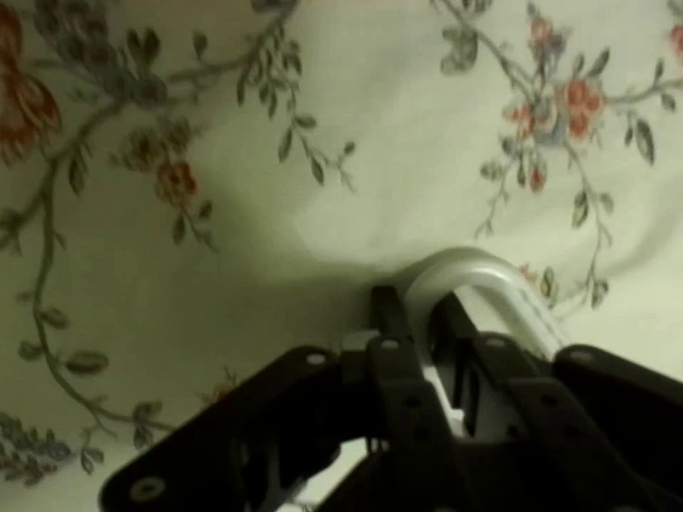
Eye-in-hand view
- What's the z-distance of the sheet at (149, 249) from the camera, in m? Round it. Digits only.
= 0.14
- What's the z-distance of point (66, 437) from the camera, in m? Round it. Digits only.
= 0.14
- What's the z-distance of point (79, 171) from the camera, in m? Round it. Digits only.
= 0.13
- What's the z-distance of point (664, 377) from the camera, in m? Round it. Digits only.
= 0.12
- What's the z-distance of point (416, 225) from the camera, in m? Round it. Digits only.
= 0.16
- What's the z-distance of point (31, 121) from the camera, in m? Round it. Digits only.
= 0.13
